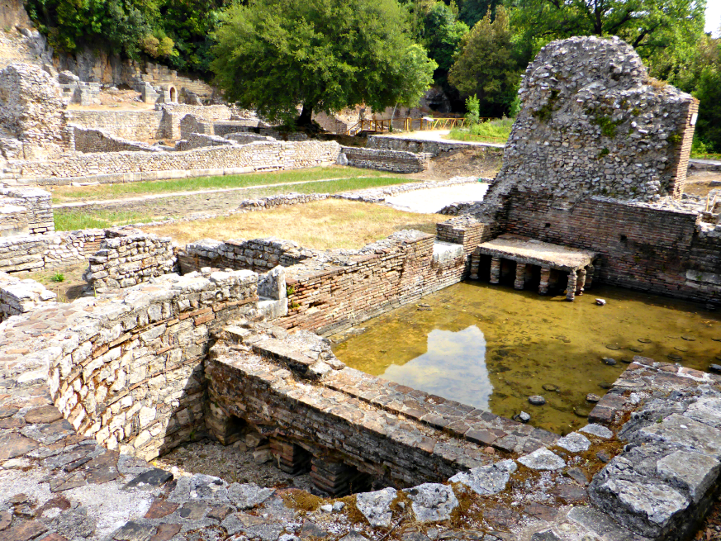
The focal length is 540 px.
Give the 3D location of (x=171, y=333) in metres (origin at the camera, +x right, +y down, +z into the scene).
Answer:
(-1.92, 0.64, 5.51)

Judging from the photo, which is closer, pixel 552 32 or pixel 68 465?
pixel 68 465

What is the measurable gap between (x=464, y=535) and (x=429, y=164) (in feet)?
76.7

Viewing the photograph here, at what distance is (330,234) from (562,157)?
5786 mm

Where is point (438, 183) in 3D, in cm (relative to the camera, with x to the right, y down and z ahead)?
(304, -335, 2059)

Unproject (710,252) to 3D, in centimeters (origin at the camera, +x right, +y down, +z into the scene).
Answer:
(705, -37, 1054)

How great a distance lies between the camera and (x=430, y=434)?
4652 mm

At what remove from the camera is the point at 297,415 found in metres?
5.18

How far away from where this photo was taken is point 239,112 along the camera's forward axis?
3618 cm

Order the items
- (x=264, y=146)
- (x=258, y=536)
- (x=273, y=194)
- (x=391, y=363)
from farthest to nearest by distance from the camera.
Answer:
1. (x=264, y=146)
2. (x=273, y=194)
3. (x=391, y=363)
4. (x=258, y=536)

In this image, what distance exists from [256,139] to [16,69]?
10091 mm

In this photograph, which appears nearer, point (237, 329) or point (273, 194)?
point (237, 329)

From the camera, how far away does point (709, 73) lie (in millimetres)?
23428

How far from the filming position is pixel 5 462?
3.09 meters

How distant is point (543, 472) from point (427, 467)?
130 centimetres

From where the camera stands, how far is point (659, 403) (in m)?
4.00

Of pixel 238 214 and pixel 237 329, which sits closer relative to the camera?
pixel 237 329

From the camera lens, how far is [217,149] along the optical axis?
21.0 m

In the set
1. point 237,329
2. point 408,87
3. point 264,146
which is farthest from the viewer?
point 408,87

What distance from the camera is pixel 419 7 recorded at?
46.0m

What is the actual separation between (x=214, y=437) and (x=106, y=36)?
39.2m

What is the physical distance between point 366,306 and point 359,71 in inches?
859

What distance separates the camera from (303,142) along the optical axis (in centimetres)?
2476
